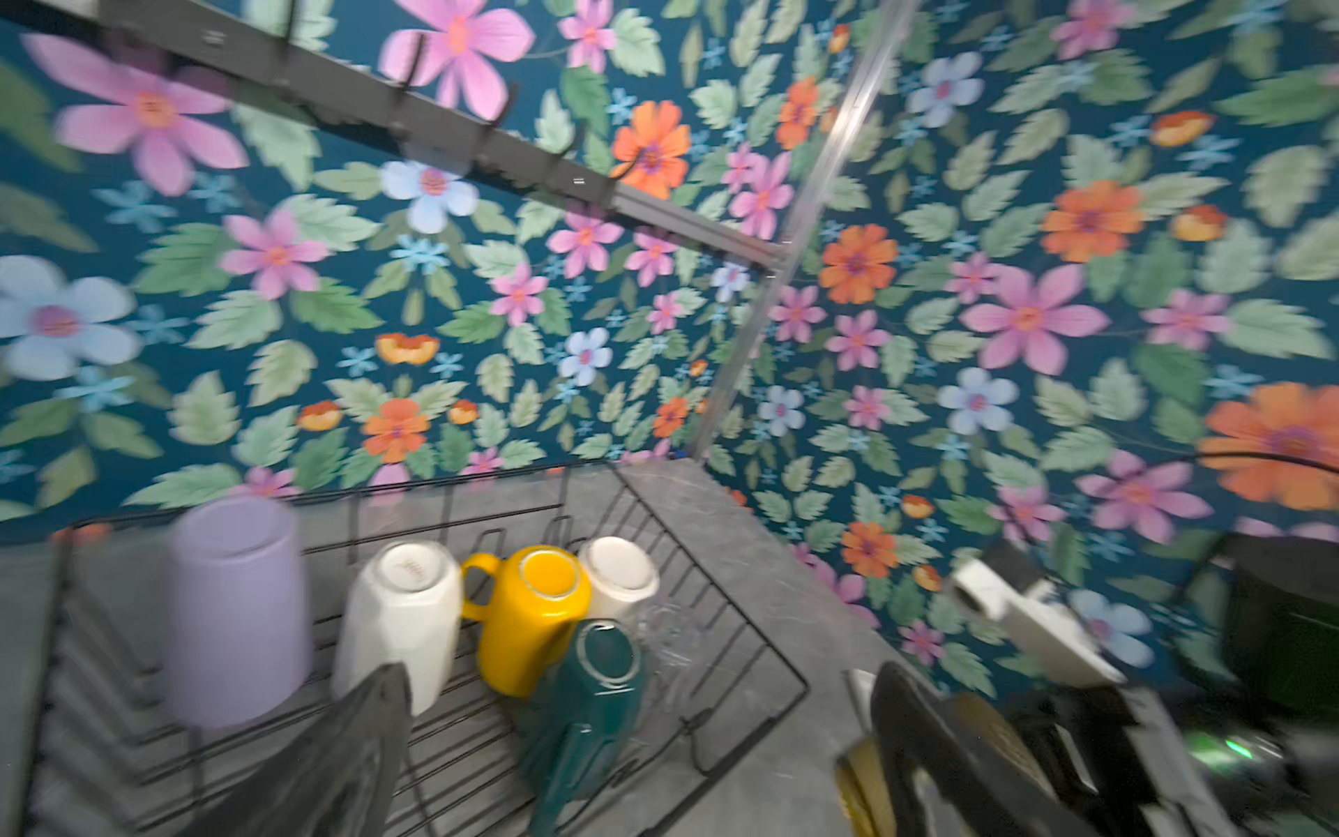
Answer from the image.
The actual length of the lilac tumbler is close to 14.6 cm.
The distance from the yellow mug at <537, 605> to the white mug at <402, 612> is 9.6 cm.
